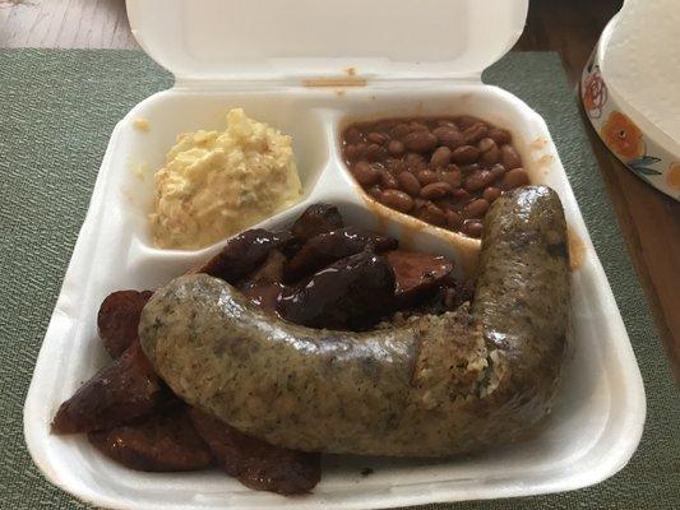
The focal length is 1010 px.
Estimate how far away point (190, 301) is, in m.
0.400
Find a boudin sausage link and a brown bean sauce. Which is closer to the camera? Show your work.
Boudin sausage link: at (384, 366), depth ≈ 38.7 cm
Brown bean sauce: at (434, 167), depth ≈ 49.4 cm
Comparison: 38.7 < 49.4
Closer to the camera: boudin sausage link
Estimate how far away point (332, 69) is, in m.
0.516
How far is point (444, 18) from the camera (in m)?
0.514
